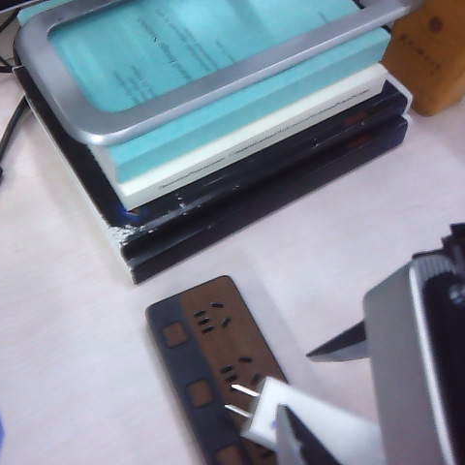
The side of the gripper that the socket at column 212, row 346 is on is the right.
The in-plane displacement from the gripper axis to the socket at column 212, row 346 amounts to 0.03 metres right and 0.13 metres down.
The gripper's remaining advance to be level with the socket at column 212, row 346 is 0.16 metres.
